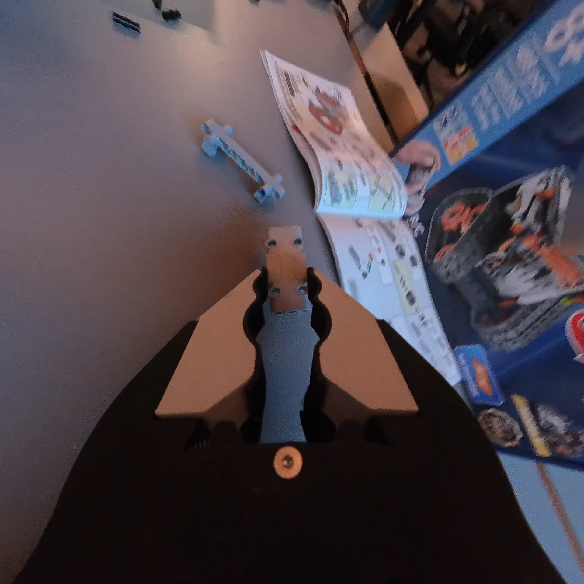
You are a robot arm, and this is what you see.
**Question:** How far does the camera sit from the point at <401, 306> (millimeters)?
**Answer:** ~234 mm

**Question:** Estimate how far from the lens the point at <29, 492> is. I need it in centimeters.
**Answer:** ~9 cm

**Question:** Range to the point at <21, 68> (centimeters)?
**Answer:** ~13 cm

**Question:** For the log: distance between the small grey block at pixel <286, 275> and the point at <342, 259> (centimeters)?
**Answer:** ~7 cm

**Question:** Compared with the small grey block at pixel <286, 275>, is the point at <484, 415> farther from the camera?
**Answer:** yep

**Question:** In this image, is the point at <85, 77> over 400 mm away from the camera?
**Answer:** nope

